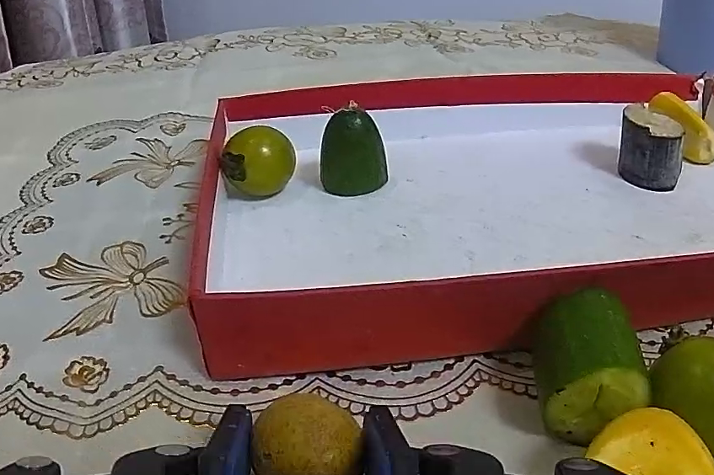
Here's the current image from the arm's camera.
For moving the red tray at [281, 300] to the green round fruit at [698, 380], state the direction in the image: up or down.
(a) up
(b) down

(b) down

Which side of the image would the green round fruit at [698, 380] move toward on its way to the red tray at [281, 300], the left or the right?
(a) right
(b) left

(b) left

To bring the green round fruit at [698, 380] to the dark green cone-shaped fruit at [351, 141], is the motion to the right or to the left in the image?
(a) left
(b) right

(a) left

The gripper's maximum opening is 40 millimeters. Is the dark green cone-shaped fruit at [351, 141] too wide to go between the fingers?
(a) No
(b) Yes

(a) No

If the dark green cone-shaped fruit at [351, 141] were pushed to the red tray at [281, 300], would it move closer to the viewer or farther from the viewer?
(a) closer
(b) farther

(a) closer

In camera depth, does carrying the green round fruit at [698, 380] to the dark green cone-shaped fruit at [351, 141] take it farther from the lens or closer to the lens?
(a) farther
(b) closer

(a) farther

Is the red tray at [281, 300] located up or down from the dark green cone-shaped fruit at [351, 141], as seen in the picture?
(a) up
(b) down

(b) down

